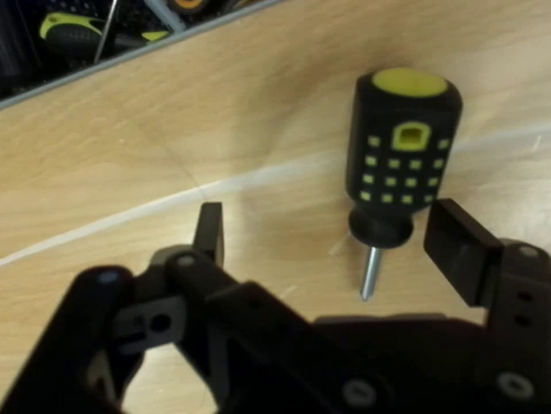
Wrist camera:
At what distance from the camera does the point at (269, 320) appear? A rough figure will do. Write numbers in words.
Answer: Nine centimetres
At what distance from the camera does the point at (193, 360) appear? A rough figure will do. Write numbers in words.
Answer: Eleven centimetres
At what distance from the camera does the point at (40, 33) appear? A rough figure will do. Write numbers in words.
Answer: Twenty-eight centimetres
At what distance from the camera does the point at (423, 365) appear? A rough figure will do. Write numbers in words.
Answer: Eight centimetres
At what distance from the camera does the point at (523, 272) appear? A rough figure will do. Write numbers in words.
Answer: Eleven centimetres
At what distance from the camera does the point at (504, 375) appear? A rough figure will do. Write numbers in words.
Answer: Seven centimetres
